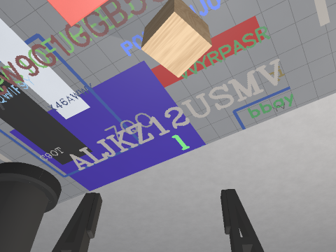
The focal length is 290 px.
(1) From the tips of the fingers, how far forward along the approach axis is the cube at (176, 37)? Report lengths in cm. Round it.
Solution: Still 13 cm.
